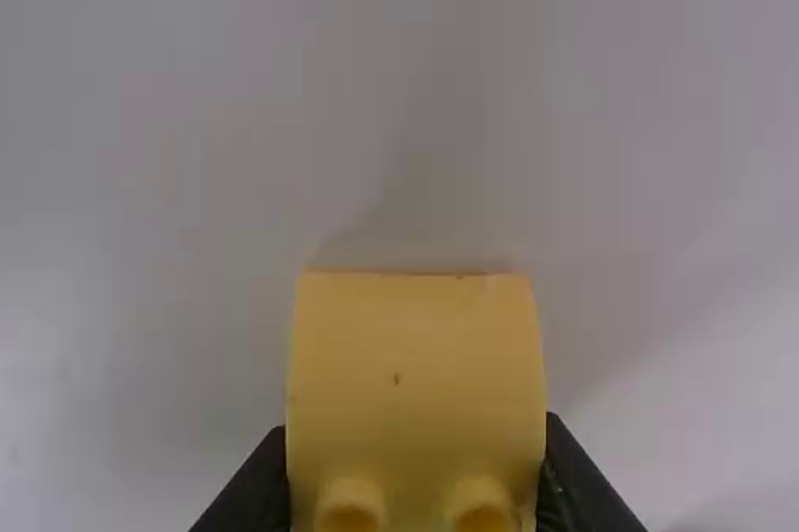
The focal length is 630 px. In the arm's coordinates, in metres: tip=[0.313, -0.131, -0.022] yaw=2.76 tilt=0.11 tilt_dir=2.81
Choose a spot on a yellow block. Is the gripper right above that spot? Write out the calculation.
Yellow block: pixel (415, 362)
Where the gripper would land: (396, 459)
Gap right in the picture ≈ 0.002 m
Gap up in the picture ≈ 0.025 m
Picture right, in the arm's axes = (cos(yaw), sin(yaw)) = (cos(2.76), sin(2.76)) = (-0.928, 0.372)
Picture up, in the arm's axes = (-sin(yaw), cos(yaw)) = (-0.372, -0.928)
Move = gap right × picture right + gap up × picture up = 0.002 × (-0.928, 0.372) + 0.025 × (-0.372, -0.928) = (-0.011, -0.022) m
New position = tip + move = (0.313, -0.131) + (-0.011, -0.022) = (0.302, -0.153) m
Length of the move = √((-0.011)² + (-0.022)²) = 0.025 m
Lined up (within 0.02 m)? 0.025 ≥ 0.02, so no
